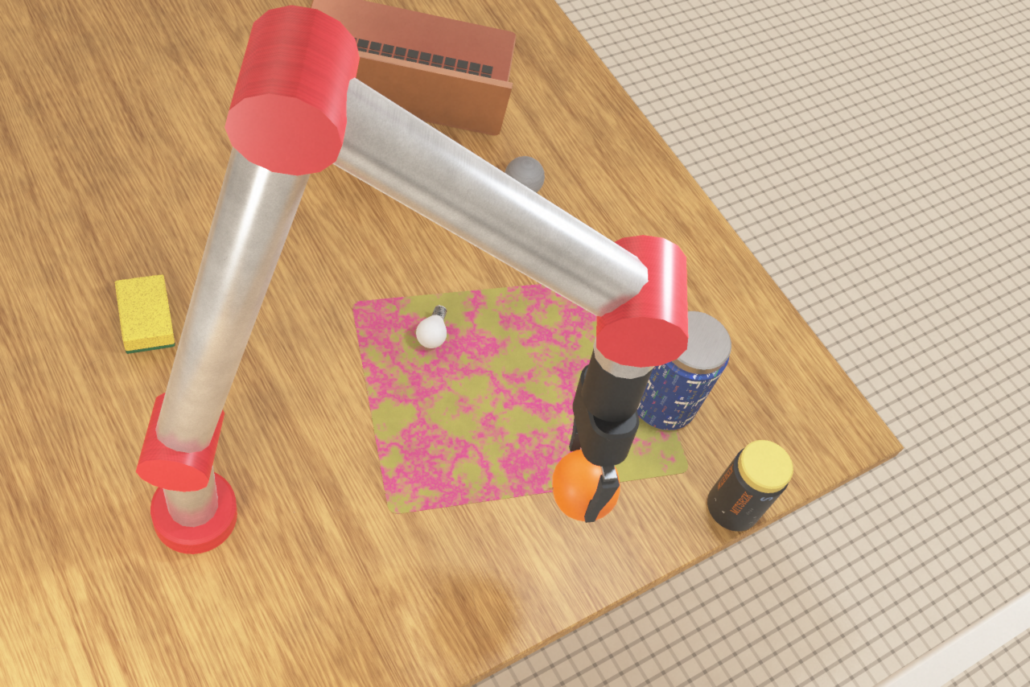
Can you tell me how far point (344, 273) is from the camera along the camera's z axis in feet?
4.797

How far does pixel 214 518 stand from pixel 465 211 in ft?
2.077

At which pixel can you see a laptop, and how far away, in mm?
[434, 48], 1692 mm

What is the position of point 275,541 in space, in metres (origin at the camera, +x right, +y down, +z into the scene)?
(-0.270, 0.223, 1.254)

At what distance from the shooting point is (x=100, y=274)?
1401 mm

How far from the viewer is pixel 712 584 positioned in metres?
2.243

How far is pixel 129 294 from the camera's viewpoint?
4.446 ft

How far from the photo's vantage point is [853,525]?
7.767 ft

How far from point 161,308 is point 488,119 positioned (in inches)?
20.66

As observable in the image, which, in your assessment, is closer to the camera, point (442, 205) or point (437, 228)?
point (442, 205)

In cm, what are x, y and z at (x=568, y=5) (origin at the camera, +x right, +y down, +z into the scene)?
(14.9, -94.0, 309.3)

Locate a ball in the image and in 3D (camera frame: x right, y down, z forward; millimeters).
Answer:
(526,172), at (16, -236, 1536)

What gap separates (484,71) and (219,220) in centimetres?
97.8

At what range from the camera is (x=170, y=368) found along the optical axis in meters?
1.347

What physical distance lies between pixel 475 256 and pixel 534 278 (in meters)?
0.721

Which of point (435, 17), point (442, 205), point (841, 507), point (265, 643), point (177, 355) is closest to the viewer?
point (442, 205)

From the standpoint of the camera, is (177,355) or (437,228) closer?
(177,355)

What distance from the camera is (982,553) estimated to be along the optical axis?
2384 millimetres

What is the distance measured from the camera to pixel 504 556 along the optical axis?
1290 millimetres
